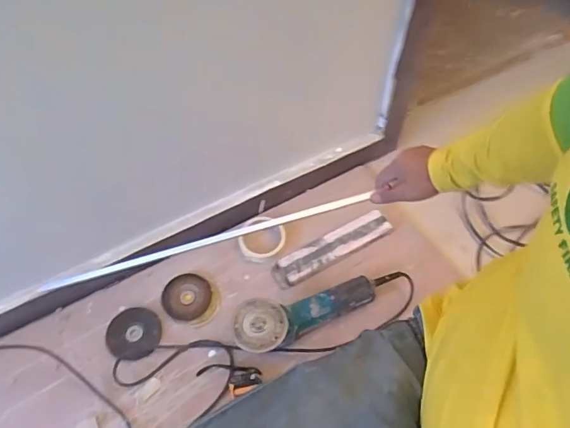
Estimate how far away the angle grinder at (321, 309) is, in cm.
86.8
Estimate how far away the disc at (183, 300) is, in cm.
92.4
